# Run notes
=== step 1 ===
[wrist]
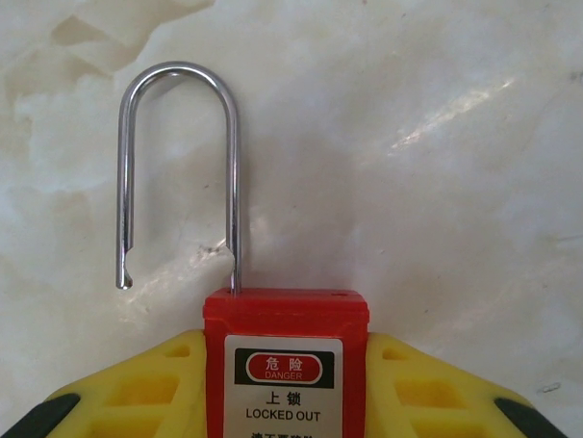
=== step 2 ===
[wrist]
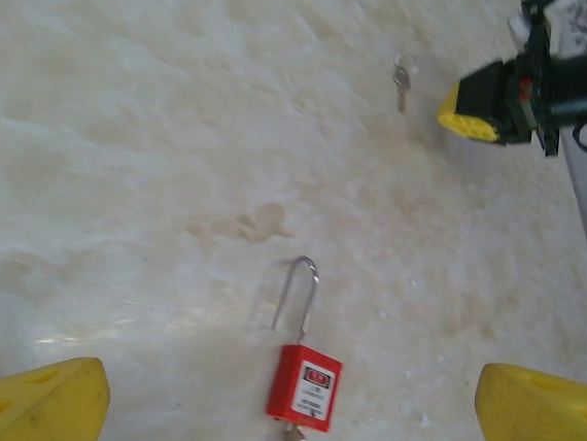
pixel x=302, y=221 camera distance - 304 millimeters
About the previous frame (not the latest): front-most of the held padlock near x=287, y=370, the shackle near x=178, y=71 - The held padlock
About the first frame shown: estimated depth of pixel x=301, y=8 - 101 millimeters
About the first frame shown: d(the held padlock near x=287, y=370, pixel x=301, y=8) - 90 millimeters
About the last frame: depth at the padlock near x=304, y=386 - 248 millimeters
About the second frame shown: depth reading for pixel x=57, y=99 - 222 millimeters
